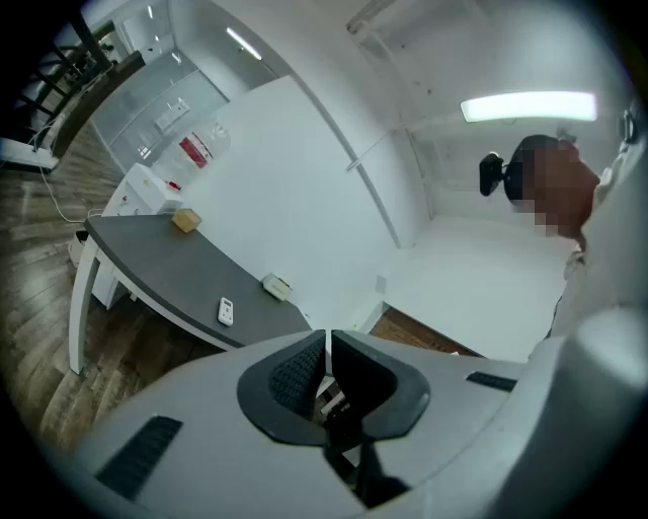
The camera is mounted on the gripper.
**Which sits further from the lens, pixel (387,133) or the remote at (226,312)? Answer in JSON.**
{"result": "pixel (387,133)"}

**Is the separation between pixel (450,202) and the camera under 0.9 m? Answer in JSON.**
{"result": false}

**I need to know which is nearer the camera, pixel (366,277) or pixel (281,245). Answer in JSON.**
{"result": "pixel (281,245)"}

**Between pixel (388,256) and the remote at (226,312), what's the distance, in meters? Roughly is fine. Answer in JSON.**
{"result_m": 1.8}

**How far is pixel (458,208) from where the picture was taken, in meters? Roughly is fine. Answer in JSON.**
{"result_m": 1.8}

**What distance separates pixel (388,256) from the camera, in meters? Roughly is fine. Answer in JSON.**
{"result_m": 1.9}

